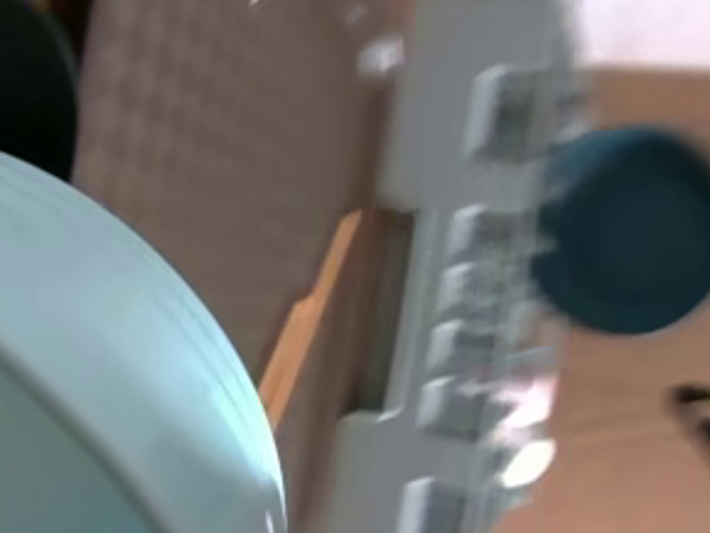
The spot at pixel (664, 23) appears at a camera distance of 37.1 inches.
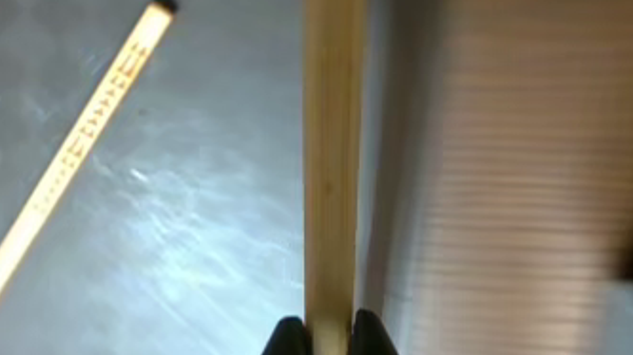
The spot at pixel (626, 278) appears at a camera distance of 7.9 inches.
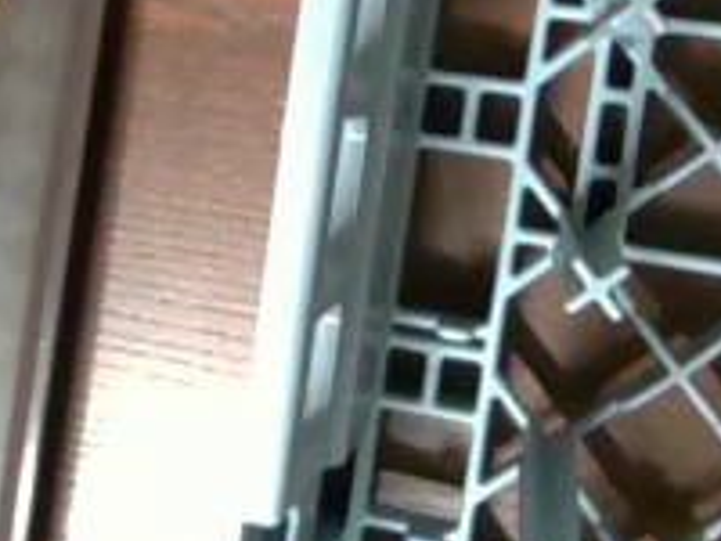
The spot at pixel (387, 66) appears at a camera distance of 9.8 inches.
